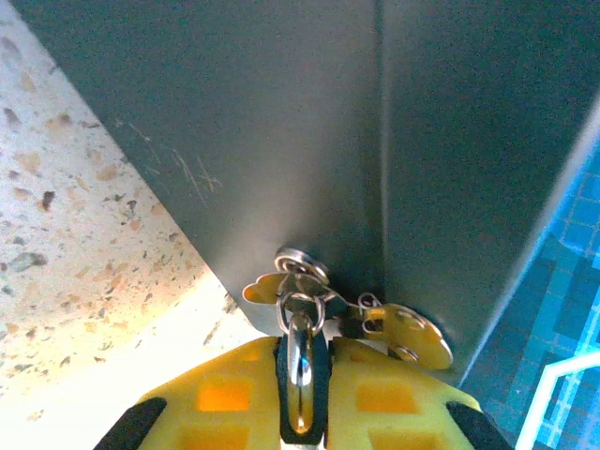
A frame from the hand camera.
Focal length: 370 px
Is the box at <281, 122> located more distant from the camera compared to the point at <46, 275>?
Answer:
no
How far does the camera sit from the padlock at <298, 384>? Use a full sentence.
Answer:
The padlock at <298, 384> is at a depth of 0.063 meters.
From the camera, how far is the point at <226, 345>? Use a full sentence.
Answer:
The camera sees the point at <226, 345> at a depth of 0.135 meters.
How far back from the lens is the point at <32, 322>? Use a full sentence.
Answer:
From the look of it, the point at <32, 322> is 0.071 meters from the camera.
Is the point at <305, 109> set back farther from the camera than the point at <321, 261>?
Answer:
no
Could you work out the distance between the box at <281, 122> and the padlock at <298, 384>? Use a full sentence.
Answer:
The distance of the box at <281, 122> from the padlock at <298, 384> is about 0.044 meters.
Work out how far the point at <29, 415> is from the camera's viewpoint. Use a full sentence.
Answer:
The point at <29, 415> appears at a camera distance of 0.076 meters.
